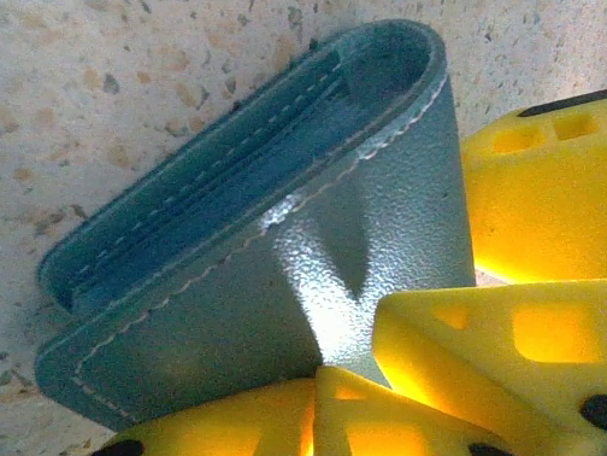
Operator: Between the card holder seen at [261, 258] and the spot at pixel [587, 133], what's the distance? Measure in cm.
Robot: approximately 8.5 cm
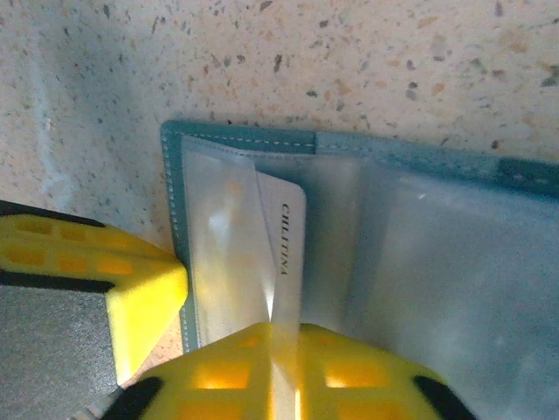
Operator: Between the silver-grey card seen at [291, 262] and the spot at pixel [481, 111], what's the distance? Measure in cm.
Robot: approximately 5.3 cm
